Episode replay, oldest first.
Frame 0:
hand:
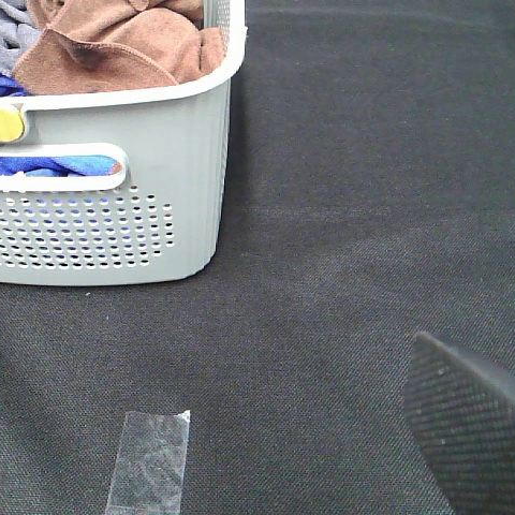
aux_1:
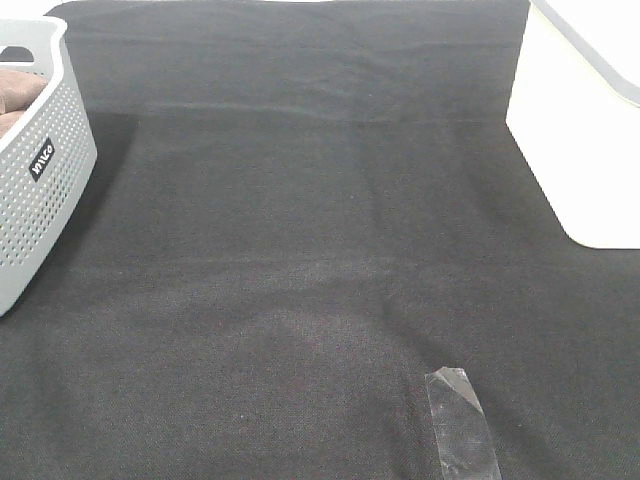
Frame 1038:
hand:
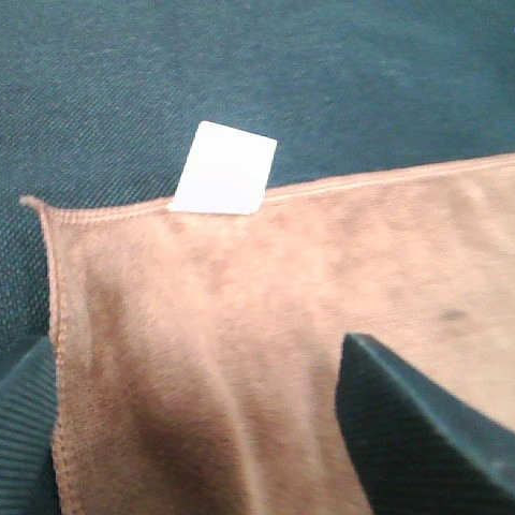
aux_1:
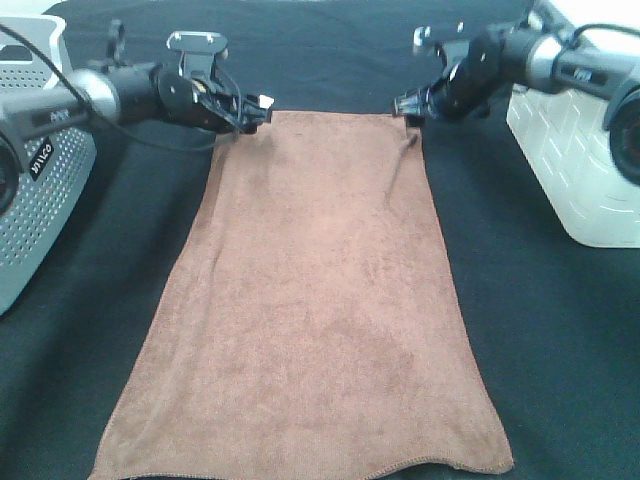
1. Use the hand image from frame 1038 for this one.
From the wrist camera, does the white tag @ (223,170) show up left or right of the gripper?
Right.
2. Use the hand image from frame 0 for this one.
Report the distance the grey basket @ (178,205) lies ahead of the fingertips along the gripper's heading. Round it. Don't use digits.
Twenty-four centimetres.
